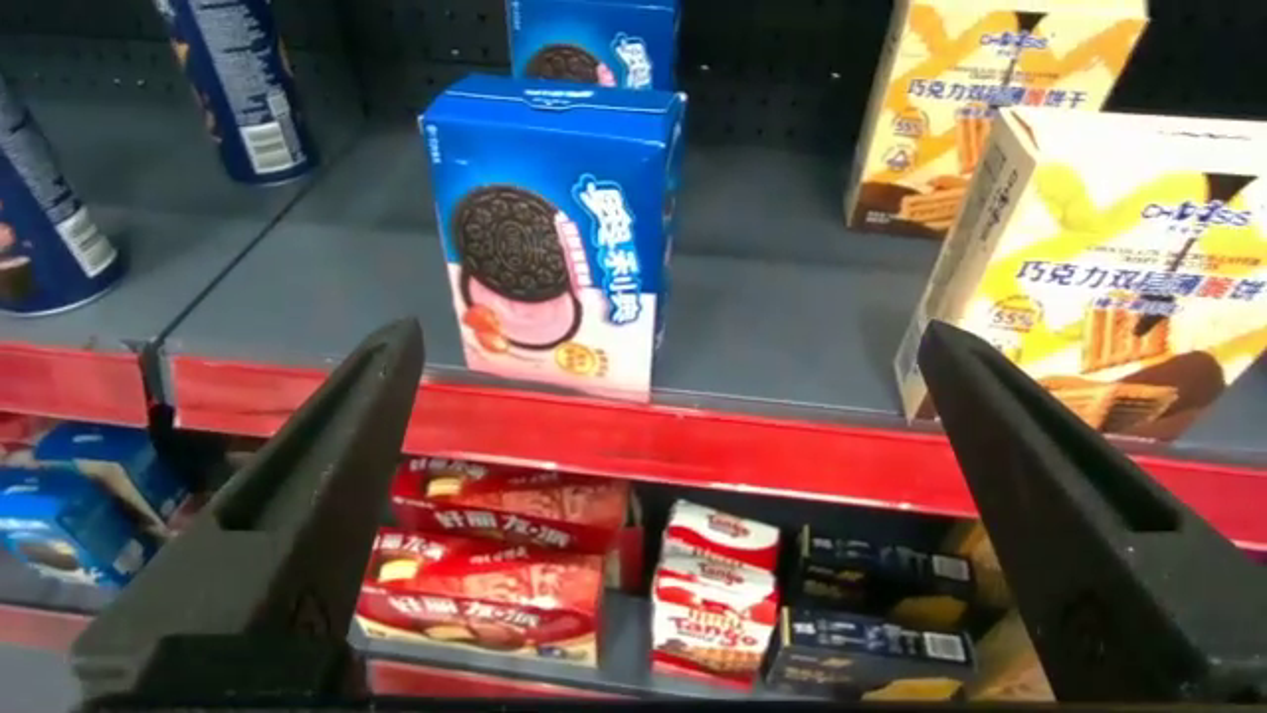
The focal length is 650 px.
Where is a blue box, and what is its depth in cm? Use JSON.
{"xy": [557, 155], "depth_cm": 24.9}
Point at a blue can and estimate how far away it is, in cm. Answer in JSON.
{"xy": [230, 52], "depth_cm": 42.6}
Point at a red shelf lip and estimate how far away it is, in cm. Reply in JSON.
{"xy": [64, 383], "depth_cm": 35.7}
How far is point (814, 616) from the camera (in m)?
0.60
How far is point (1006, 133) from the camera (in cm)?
25.0
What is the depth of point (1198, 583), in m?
0.07
